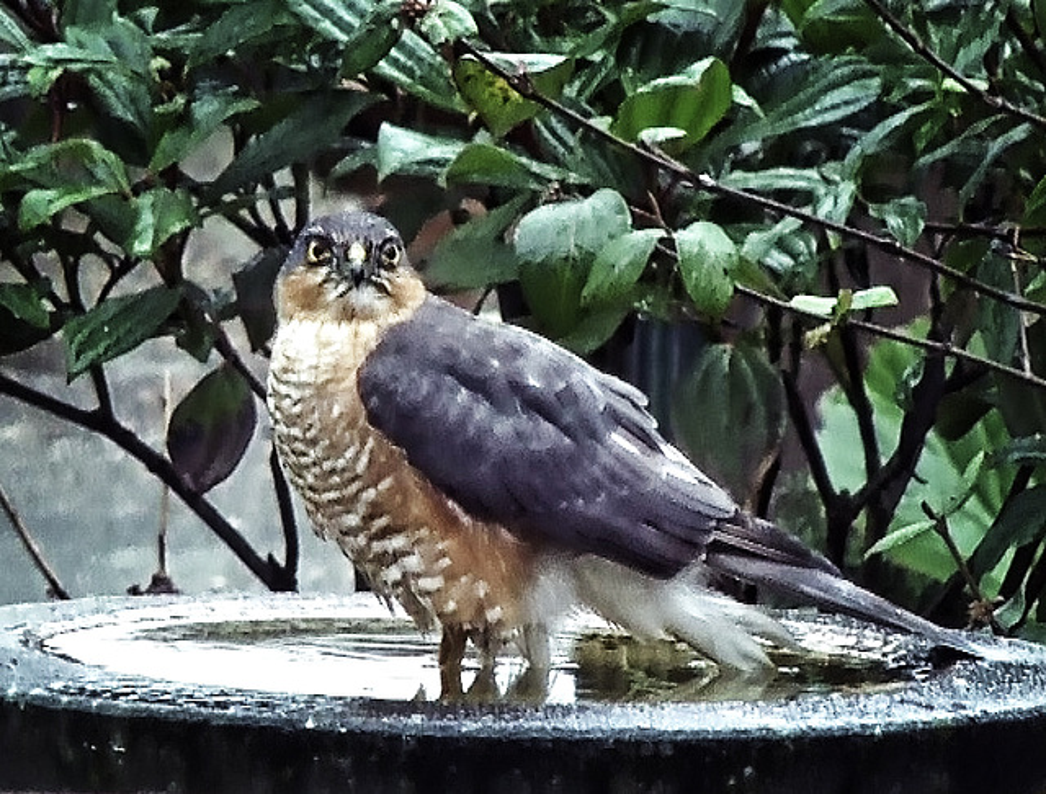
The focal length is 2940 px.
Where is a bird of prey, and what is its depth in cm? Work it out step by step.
Location: (509, 472)
Opposite edges: (278, 335), (974, 649)
Size in pixels = sqrt((974 - 278)^2 + (649 - 335)^2) = 764 px
True size: about 28.0 cm
Distance = focal length * true size / size in pixels = 2940 * 28.0 / 764 = 107.7 cm
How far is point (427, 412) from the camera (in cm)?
106.7
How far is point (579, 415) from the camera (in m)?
1.09
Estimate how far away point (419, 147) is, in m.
1.11
